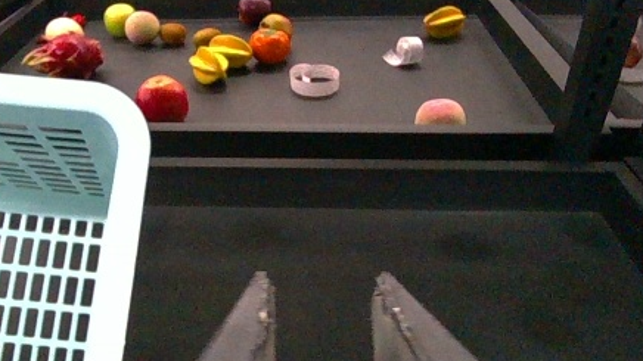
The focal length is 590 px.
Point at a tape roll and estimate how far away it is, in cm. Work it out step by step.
Position in the image: (311, 81)
Endpoints: (291, 80), (338, 80)
Apparent size = 338 - 291 = 47 px
Physical size: about 9.0 cm
Depth = focal length * physical size / apparent size = 590 * 9.0 / 47 = 113.0 cm
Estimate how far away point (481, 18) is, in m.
1.400
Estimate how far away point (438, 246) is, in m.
0.751
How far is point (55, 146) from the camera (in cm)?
36.7
